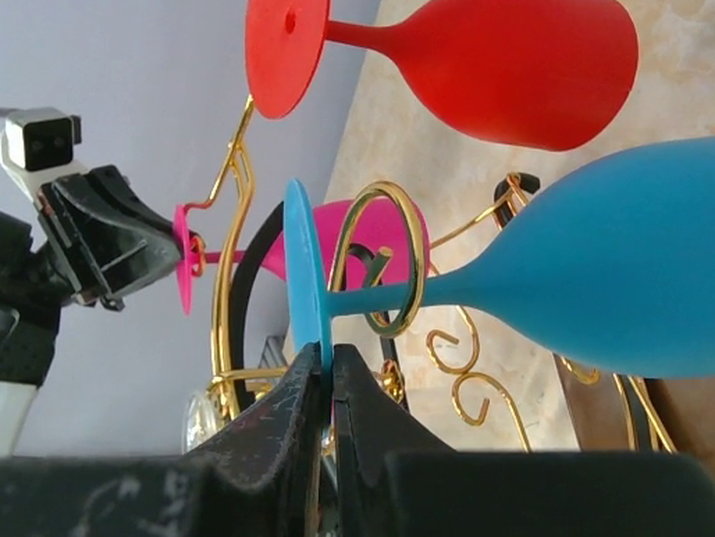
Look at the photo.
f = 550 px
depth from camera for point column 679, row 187 0.133 metres, roughly.
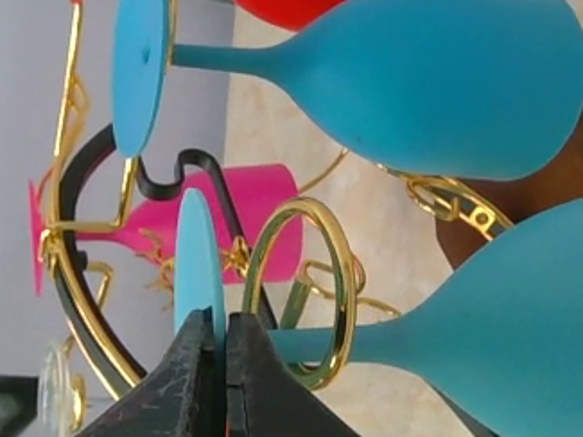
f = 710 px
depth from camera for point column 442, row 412 0.506 metres, roughly.
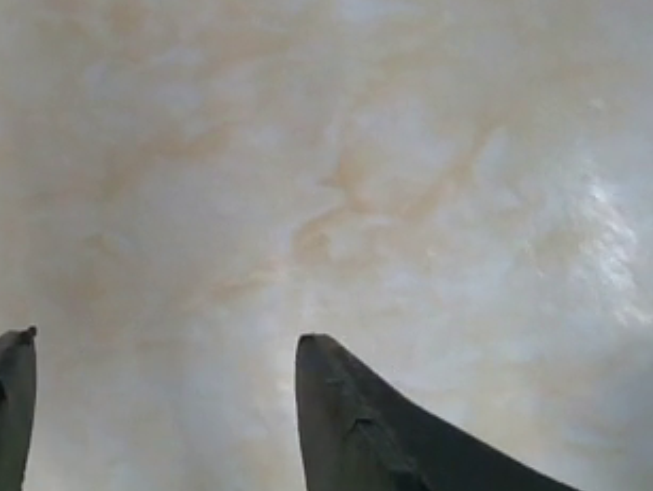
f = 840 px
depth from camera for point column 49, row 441 0.319 metres, roughly.
